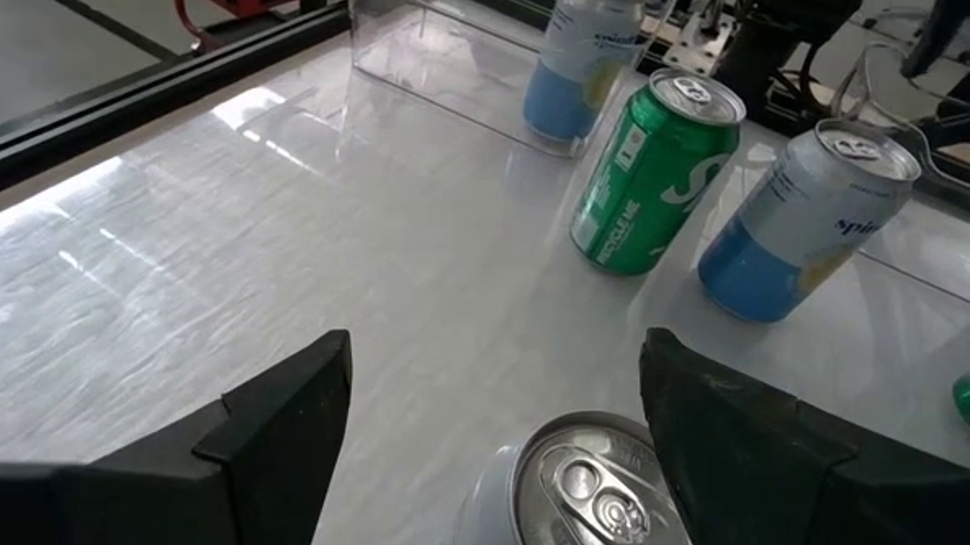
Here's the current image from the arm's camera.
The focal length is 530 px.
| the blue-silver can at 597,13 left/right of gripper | right |
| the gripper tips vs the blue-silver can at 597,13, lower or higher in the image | lower |
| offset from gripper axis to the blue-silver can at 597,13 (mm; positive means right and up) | 92, 96 |
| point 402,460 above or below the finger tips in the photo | below |
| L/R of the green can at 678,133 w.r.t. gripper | right |
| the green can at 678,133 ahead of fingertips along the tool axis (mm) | 191 |
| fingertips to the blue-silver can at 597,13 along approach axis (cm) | 31.1 |
